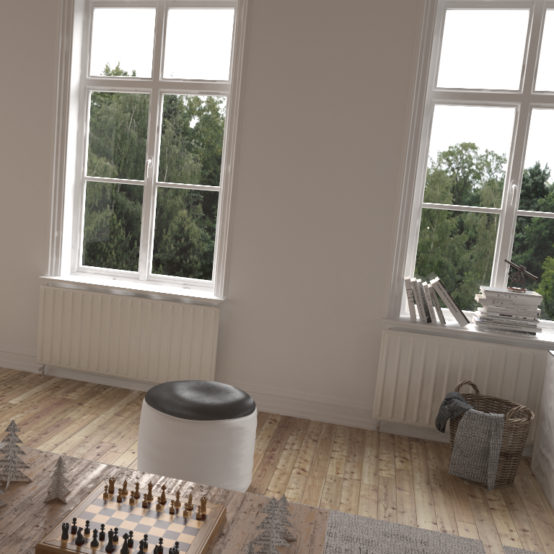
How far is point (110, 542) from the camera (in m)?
1.706
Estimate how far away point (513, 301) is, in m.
3.527
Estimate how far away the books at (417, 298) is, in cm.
366.9
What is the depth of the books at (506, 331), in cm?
355.3
